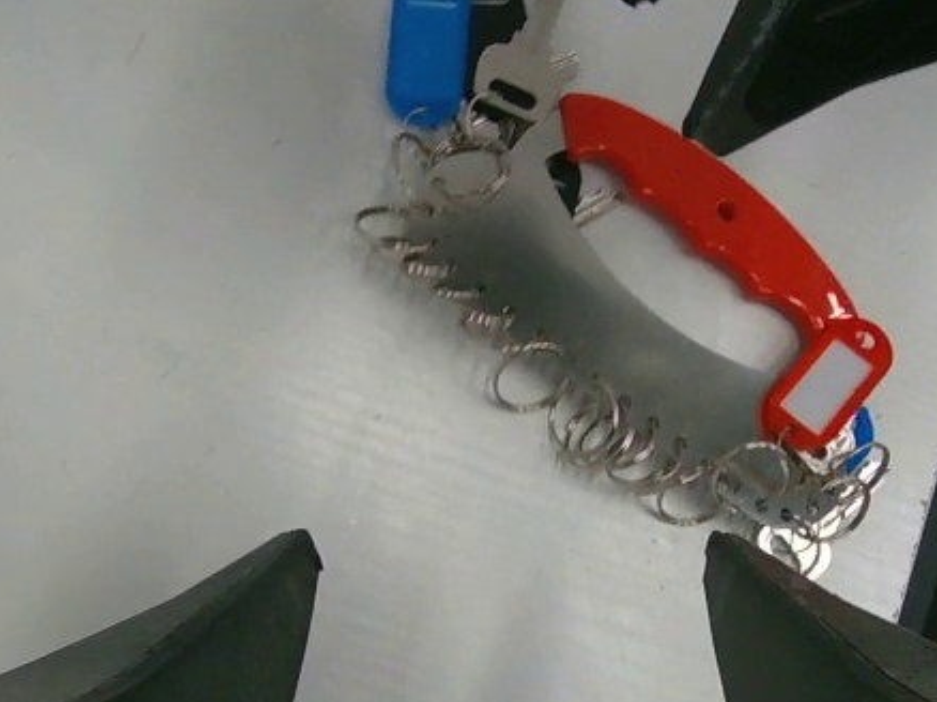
Operator: Suppose each object is pasted where the other one was. Is the white label located at (841, 369) now to the left or right of the key located at (518, 78)?
Robot: left
Operator: Suppose the white label located at (841, 369) is dragged straight away from the key located at (518, 78). Which way does it move in the camera's view, right or left?
Robot: right
